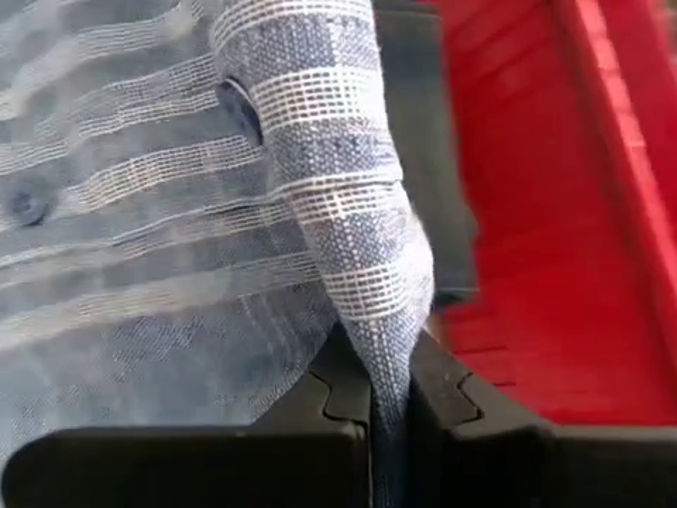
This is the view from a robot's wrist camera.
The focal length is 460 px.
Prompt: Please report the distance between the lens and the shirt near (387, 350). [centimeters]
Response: 7.7 centimeters.

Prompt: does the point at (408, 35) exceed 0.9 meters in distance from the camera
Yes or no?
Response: no

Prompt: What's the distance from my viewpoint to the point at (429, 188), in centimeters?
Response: The camera is 35.8 centimeters from the point at (429, 188).

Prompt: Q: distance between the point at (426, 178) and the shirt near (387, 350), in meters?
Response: Straight line: 0.300 meters.

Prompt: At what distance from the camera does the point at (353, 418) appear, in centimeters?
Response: The point at (353, 418) sits about 5.9 centimeters away.

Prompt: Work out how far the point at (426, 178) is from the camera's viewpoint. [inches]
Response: Looks like 14.2 inches.

